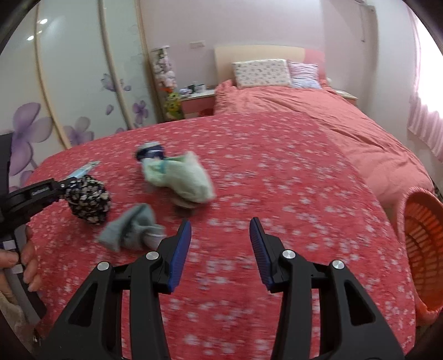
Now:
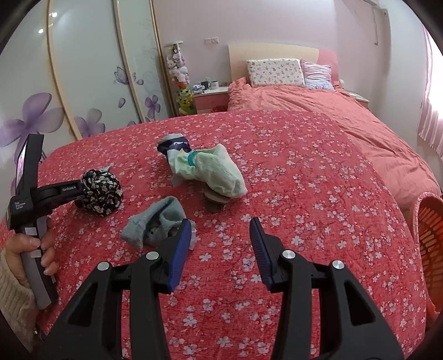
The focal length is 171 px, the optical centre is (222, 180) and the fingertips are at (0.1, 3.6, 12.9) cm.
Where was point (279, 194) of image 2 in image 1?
[248, 197]
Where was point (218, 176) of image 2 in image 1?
[184, 182]
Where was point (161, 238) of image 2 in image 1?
[134, 242]
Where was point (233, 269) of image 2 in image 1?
[200, 271]
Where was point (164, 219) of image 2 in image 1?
[136, 225]
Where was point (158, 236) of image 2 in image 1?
[133, 240]
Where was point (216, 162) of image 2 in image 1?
[183, 169]
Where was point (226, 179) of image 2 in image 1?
[191, 185]
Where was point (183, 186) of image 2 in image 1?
[157, 192]
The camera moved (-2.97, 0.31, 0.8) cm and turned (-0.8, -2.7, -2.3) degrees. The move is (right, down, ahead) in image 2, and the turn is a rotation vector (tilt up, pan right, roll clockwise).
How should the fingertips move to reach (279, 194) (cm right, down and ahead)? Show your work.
In image 1: (248, 197)
Lens distortion: too large to triangulate
Depth by eye: about 20.5 cm
Right of the camera: about 7.2 cm
Down from the camera: about 1.8 cm
Offset = (right, down, depth) - fingertips = (7.2, 1.8, 20.5) - (0.1, 3.6, 12.9) = (7.1, -1.8, 7.6) cm
Between the fingers? no
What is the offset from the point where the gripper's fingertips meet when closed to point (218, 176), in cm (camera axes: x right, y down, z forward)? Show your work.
In image 1: (184, 182)
Lens distortion: small
Without the rotation = (184, 182) rotated by (0.8, 2.7, 2.3) degrees = (192, 178)
Disparity in x = 192 - 218 = -26 px
Pixels from centre = 192 - 222 = -30 px
Depth = (focal length * move right - pixels from centre * move ahead) / disparity = (171 * (-2.97) - (-30) * 0.8) / (-26) = (-507.87 - (-24)) / (-26) = -483.87 / (-26) = 18.6 cm
Right of the camera = (x - centre x) * depth / focal length = (218 - 222) * 18.6 / 171 = -0.4 cm
Down from the camera = (y - centre y) * depth / focal length = (176 - 180) * 18.6 / 171 = -0.4 cm
Offset = (right, down, depth) - fingertips = (-0.4, -0.4, 18.6) - (0.1, 3.6, 12.9) = (-0.5, -4.0, 5.7) cm
Between the fingers? no
